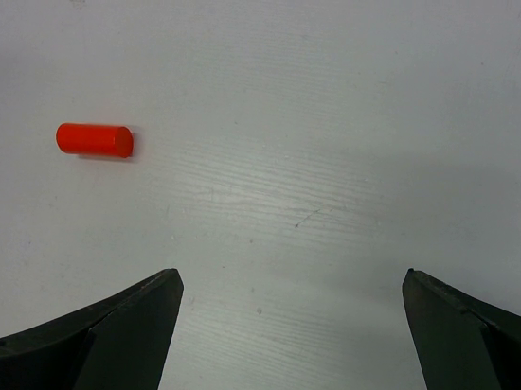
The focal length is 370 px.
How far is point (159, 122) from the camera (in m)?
0.29
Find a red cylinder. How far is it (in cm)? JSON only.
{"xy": [77, 139], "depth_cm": 27.5}
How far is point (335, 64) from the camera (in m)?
0.27
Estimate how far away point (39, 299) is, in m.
0.30
